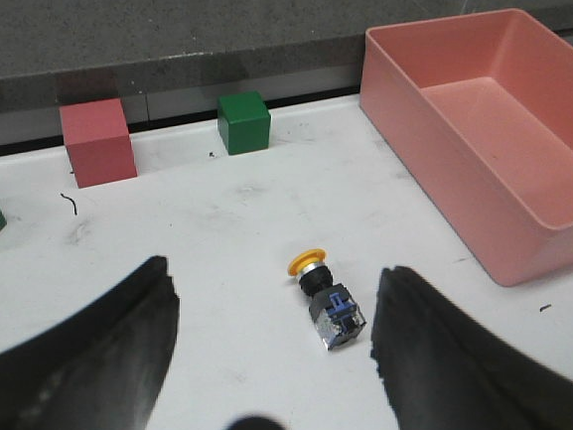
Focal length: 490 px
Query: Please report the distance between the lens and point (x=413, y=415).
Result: 4 in
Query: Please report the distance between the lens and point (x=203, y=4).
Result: 23 in
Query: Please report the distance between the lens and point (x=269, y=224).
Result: 20 in
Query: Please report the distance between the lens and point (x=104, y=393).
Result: 3 in
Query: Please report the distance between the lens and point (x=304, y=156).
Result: 22 in
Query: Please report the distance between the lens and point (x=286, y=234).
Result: 19 in
